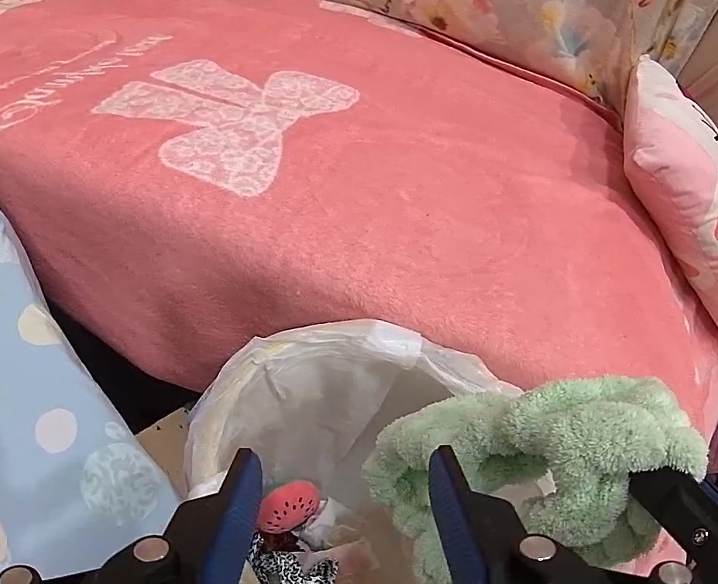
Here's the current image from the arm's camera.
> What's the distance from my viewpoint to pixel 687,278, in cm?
Pixel 687,278 is at a depth of 62.1 centimetres.
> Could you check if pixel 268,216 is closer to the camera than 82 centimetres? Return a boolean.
True
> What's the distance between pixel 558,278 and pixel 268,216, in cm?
Pixel 268,216 lies at a distance from pixel 558,278 of about 27.1 centimetres.
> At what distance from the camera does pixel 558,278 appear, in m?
The distance from the camera to pixel 558,278 is 0.427 metres.
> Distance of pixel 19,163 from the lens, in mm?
Seen from the camera, pixel 19,163 lies at a depth of 364 millimetres.
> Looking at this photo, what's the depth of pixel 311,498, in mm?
The range from the camera to pixel 311,498 is 447 millimetres.
